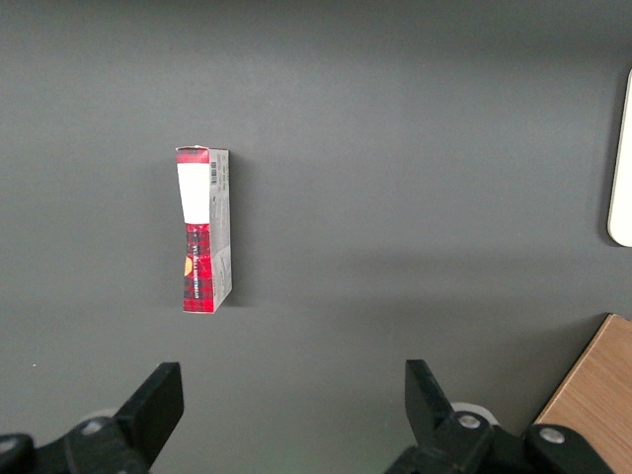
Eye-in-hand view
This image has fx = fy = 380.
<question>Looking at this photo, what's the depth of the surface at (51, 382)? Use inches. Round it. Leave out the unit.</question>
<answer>24</answer>
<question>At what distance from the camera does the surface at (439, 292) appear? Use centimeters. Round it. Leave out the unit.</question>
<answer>57</answer>
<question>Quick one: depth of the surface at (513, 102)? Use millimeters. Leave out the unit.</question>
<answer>506</answer>
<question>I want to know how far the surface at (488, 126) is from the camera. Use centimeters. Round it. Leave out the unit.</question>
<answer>51</answer>
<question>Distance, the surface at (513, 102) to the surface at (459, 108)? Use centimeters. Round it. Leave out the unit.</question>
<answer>7</answer>
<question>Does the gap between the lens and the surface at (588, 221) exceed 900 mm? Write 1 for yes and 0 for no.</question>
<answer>0</answer>
